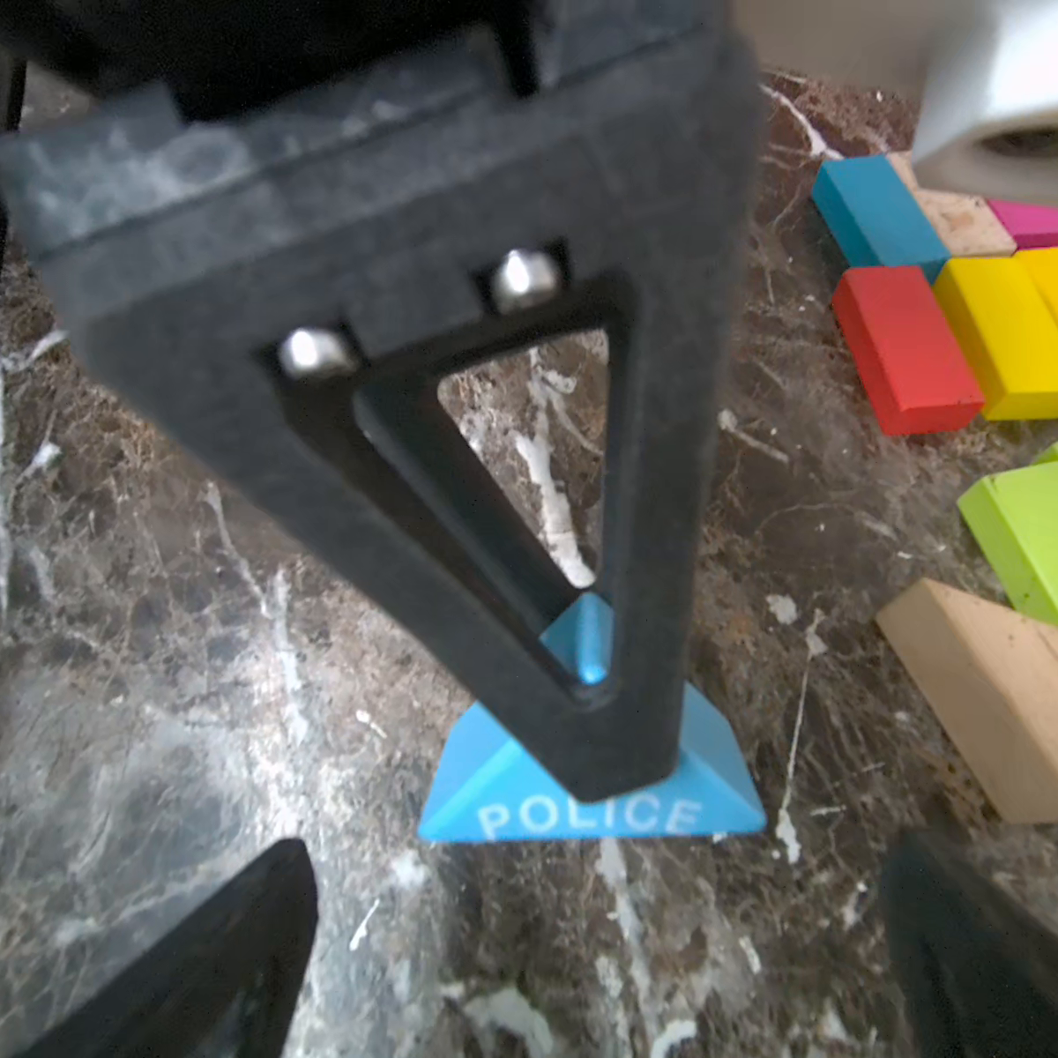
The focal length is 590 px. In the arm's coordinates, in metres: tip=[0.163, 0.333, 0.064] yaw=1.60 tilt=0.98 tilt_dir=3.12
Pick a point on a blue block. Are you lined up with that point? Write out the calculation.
Blue block: pixel (497, 799)
Going straight down, the gripper lands at: (589, 869)
Offset right in the image ≈ -0.018 m
Offset up in the image ≈ 0.009 m
Image right, in the arm's axes = (cos(yaw), sin(yaw)) = (cos(1.60), sin(1.60)) = (-0.029, 1.000)
Image up, in the arm's axes = (-sin(yaw), cos(yaw)) = (-1.000, -0.029)
Move = offset right × image right + offset up × image up = -0.018 × (-0.029, 1.000) + 0.009 × (-1.000, -0.029) = (-0.008, -0.018) m
Goal = tip + move = (0.163, 0.333) + (-0.008, -0.018) = (0.155, 0.315) m
Distance to move = √((-0.008)² + (-0.018)²) = 0.01970 m
Lined up (within 0.02 m)? 0.01970 < 0.02, so yes
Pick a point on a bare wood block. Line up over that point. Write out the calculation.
Bare wood block: pixel (997, 670)
Going straight down, the gripper lands at: (589, 869)
Offset right in the image ≈ 0.094 m
Offset up in the image ≈ 0.038 m
Image right, in the arm's axes = (cos(yaw), sin(yaw)) = (cos(1.60), sin(1.60)) = (-0.029, 1.000)
Image up, in the arm's axes = (-sin(yaw), cos(yaw)) = (-1.000, -0.029)
Move = offset right × image right + offset up × image up = 0.094 × (-0.029, 1.000) + 0.038 × (-1.000, -0.029) = (-0.041, 0.093) m
Goal = tip + move = (0.163, 0.333) + (-0.041, 0.093) = (0.122, 0.426) m
Distance to move = √((-0.041)² + 0.093²) = 0.102 m
Already lined up (within 0.02 m)? 0.102 ≥ 0.02, so no
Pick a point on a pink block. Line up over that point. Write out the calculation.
Pink block: pixel (1039, 226)
Going straight down, the gripper lands at: (589, 869)
Offset right in the image ≈ 0.176 m
Offset up in the image ≈ 0.214 m
Image right, in the arm's axes = (cos(yaw), sin(yaw)) = (cos(1.60), sin(1.60)) = (-0.029, 1.000)
Image up, in the arm's axes = (-sin(yaw), cos(yaw)) = (-1.000, -0.029)
Move = offset right × image right + offset up × image up = 0.176 × (-0.029, 1.000) + 0.214 × (-1.000, -0.029) = (-0.219, 0.170) m
Goal = tip + move = (0.163, 0.333) + (-0.219, 0.170) = (-0.056, 0.503) m
Distance to move = √((-0.219)² + 0.170²) = 0.277 m
Already lined up (within 0.02 m)? 0.277 ≥ 0.02, so no
